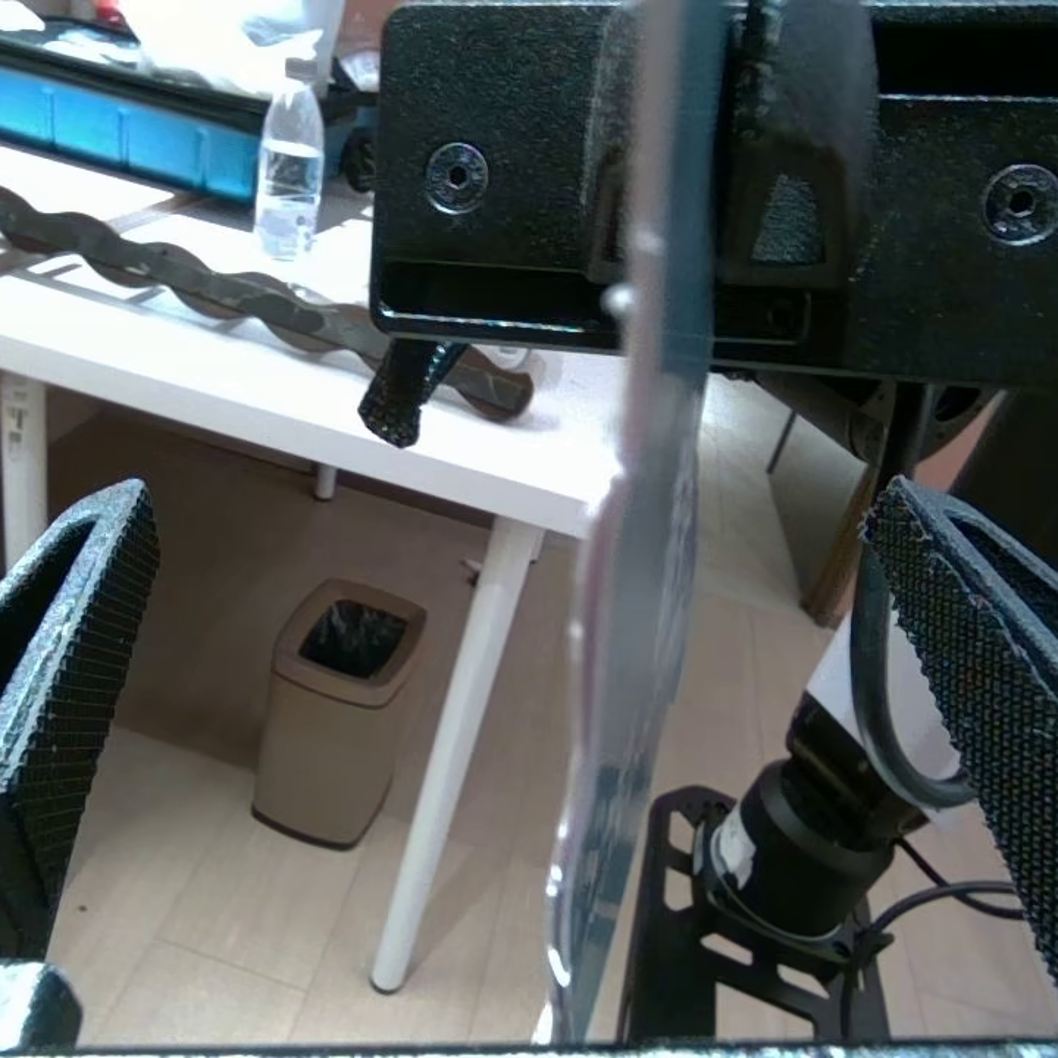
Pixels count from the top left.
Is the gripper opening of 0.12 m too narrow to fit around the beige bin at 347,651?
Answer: Yes
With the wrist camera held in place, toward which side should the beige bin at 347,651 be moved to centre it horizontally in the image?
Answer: right
